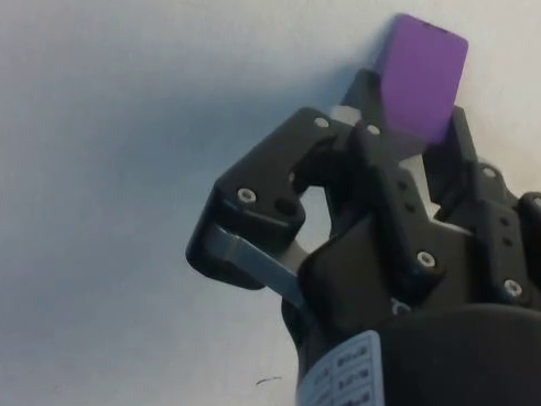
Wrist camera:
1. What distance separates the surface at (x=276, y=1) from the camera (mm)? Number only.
240
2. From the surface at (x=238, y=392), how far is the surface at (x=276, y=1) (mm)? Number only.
229
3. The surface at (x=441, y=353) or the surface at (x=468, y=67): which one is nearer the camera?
surface at (x=441, y=353)
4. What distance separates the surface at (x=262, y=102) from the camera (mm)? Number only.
265
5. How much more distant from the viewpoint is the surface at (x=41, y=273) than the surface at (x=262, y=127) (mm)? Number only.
55
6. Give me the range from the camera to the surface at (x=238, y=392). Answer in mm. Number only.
382
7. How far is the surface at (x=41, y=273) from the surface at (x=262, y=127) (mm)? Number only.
136
